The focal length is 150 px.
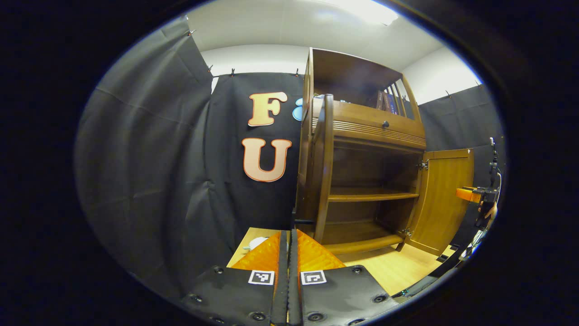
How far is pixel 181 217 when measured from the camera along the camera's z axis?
22.85 inches

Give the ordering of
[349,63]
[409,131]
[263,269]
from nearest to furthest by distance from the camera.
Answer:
[263,269] → [409,131] → [349,63]

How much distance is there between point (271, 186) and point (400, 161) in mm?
819

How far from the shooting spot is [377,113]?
0.444 meters

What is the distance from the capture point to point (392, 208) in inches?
25.13

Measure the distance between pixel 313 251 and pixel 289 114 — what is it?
3.173 ft

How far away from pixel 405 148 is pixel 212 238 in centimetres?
123.2

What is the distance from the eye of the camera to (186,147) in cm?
66.3

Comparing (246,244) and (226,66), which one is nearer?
(246,244)

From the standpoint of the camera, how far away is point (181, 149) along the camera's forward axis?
2.028ft

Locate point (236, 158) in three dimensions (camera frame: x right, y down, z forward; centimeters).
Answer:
(-34.9, -4.8, 94.0)

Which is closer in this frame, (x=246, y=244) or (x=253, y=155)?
(x=246, y=244)

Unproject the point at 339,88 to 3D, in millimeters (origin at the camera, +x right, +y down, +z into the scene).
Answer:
(359, -602, 824)

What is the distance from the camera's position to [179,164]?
2.009ft

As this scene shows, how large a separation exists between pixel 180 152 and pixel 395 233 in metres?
1.272

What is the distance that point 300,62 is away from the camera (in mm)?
1051

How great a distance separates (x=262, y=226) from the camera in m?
0.978

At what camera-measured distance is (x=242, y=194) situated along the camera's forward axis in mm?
954

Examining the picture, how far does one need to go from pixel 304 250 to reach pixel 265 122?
94.5 centimetres

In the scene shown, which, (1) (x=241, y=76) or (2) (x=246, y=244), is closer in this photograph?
(2) (x=246, y=244)

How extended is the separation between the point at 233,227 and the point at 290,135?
0.865m

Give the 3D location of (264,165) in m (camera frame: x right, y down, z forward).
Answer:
(-0.154, 0.005, 0.933)

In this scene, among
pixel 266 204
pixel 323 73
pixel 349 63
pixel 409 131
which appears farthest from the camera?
pixel 266 204
